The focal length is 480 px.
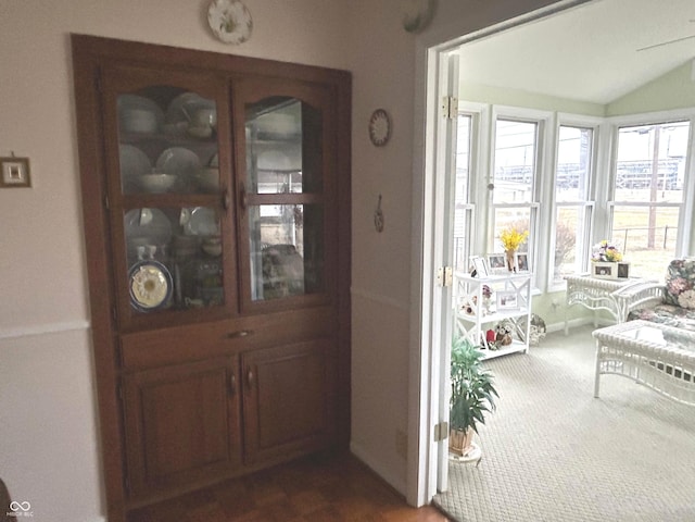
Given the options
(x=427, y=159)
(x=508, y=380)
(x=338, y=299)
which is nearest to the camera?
(x=427, y=159)

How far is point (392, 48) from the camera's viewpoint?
2.11 metres

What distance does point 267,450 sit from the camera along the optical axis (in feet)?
7.96

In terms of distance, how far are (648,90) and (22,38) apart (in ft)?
16.1

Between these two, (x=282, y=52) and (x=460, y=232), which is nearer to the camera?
(x=282, y=52)

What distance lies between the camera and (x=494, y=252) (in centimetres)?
425

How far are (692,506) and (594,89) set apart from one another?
11.6 feet

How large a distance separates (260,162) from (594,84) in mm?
3460

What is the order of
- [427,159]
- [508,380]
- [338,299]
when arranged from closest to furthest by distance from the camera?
[427,159] → [338,299] → [508,380]

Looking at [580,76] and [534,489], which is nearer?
[534,489]

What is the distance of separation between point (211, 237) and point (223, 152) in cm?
39

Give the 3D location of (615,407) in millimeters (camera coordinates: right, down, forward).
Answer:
(1807, 986, 3219)

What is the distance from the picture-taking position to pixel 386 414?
236 cm

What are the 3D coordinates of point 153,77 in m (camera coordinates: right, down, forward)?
(-0.80, -0.75, 1.96)

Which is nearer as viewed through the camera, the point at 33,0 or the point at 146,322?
the point at 33,0

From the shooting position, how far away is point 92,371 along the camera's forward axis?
195 cm

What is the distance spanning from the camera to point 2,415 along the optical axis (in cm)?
180

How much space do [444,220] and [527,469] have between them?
142cm

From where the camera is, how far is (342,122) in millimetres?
2391

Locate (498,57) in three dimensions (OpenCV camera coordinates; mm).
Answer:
(1118, -1502, 3518)

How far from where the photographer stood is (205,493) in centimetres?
228

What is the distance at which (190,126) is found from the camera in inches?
84.0

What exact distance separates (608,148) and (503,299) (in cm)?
213
